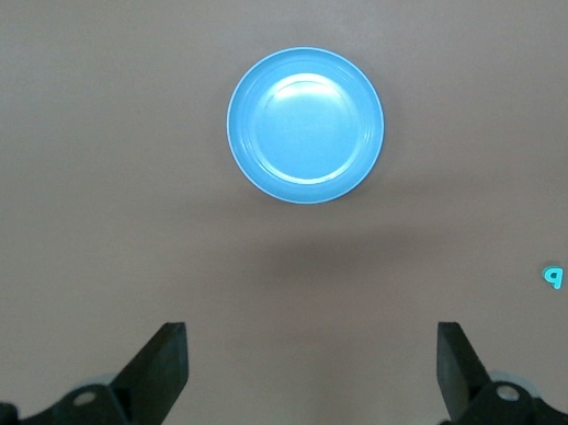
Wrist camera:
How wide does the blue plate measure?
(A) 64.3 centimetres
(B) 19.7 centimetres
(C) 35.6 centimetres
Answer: (B)
